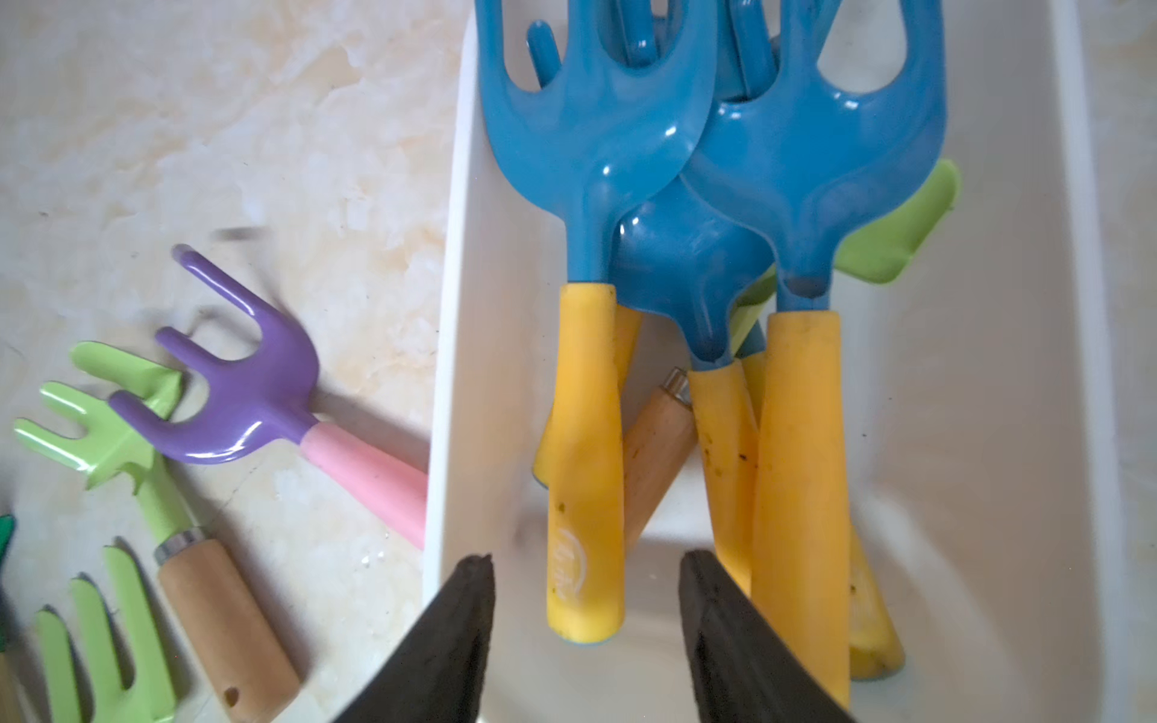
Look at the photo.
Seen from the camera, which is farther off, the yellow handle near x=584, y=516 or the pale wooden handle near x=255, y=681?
The pale wooden handle.
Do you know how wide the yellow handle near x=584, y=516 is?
0.020 m.
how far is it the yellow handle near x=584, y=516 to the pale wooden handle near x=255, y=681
0.169 m.
